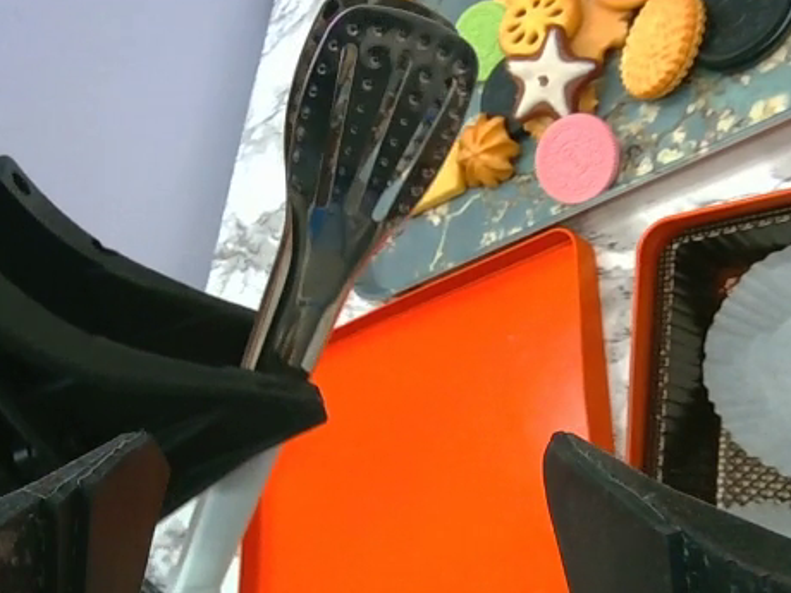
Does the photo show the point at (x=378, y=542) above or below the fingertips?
Below.

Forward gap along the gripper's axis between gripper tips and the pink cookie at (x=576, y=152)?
Roughly 0.22 metres.

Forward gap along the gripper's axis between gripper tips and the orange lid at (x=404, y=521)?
Roughly 0.11 metres.

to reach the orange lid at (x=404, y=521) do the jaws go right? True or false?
True.

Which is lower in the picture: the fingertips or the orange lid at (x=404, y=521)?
The orange lid at (x=404, y=521).

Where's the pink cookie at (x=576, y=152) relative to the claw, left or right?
Right.

